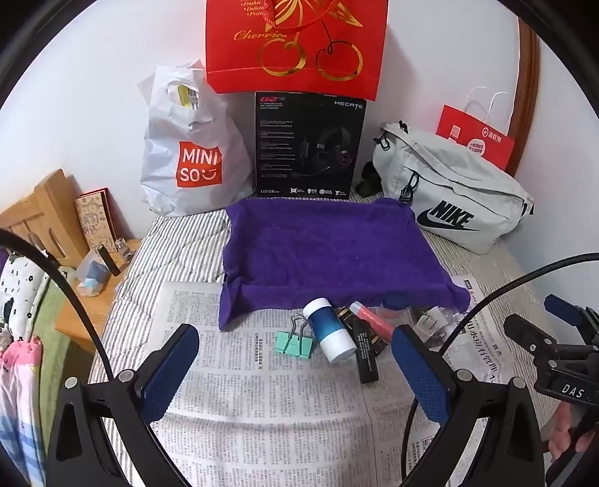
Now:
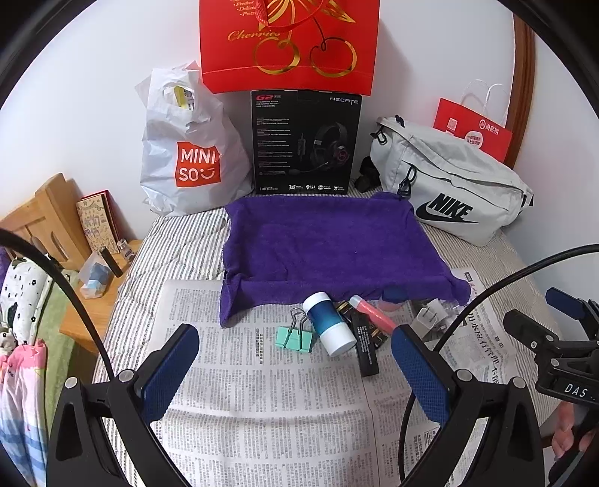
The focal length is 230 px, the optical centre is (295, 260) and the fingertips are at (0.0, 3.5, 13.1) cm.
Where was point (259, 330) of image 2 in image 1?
[258, 335]
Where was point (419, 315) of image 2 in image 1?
[420, 322]
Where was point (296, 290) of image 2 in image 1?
[297, 295]
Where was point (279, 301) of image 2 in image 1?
[279, 305]
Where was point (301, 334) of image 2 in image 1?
[301, 339]
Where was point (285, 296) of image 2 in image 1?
[285, 300]
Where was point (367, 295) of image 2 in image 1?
[368, 301]
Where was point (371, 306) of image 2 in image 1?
[372, 312]
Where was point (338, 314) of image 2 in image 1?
[339, 320]
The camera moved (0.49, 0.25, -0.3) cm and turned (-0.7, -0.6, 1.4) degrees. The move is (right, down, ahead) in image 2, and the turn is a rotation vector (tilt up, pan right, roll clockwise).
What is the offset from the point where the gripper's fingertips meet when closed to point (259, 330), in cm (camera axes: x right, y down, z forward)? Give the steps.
Same point in image 1: (258, 335)
Lens distortion: small
Without the rotation = (258, 335) rotated by (0.7, 0.6, -1.4) degrees = (262, 333)
Parallax in x = 262 - 259 = 3 px, too small to triangulate
Depth by eye ≈ 27.7 cm
Right of the camera ≈ -4.5 cm
Down from the camera ≈ 8.8 cm
From the fingertips = (right, down, depth) - fingertips = (-4.5, 8.8, 27.7) - (0.0, 3.5, 13.1) = (-4.5, 5.3, 14.6) cm
Between the fingers? no
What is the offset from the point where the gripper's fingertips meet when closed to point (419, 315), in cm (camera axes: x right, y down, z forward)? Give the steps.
Same point in image 1: (420, 322)
Lens distortion: too large to triangulate
Depth by eye ≈ 26.2 cm
Right of the camera ≈ 16.1 cm
Down from the camera ≈ 7.1 cm
From the fingertips = (right, down, depth) - fingertips = (16.1, 7.1, 26.2) - (0.0, 3.5, 13.1) = (16.1, 3.6, 13.1) cm
Between the fingers? no
